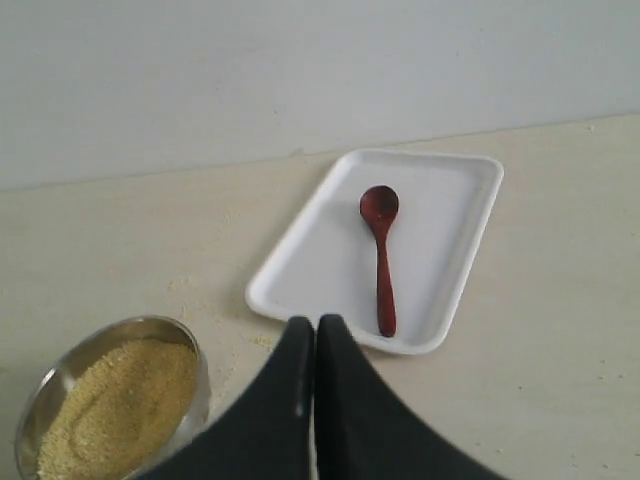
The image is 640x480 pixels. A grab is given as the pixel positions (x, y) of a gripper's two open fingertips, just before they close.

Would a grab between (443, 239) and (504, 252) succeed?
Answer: Yes

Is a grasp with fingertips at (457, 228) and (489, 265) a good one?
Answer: No

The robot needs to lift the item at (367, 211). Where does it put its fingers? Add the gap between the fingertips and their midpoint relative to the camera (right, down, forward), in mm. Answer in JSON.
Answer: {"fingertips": [[348, 218], [410, 199]], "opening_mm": 70, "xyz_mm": [66, -11, 531]}

